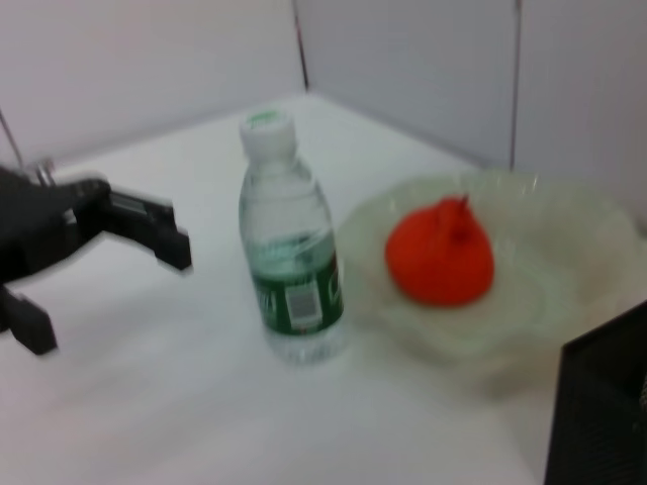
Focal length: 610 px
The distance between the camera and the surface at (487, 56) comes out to 58.6 centimetres.
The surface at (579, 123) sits 52.7 centimetres from the camera.
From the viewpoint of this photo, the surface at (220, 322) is 48.0 centimetres away.
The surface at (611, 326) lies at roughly 27.9 centimetres from the camera.
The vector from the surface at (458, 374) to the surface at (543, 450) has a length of 7.3 centimetres.
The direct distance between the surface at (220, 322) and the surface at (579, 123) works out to 34.4 centimetres.
